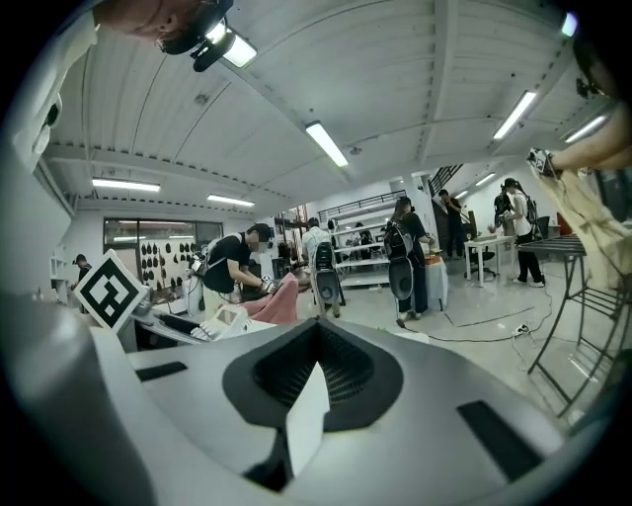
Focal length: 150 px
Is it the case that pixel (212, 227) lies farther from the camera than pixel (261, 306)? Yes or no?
Yes.
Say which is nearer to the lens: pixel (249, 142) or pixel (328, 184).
pixel (249, 142)
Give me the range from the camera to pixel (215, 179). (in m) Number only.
2.53
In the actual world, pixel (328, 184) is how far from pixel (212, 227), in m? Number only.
4.05
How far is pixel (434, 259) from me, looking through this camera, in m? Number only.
1.76
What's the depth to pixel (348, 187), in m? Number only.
4.07
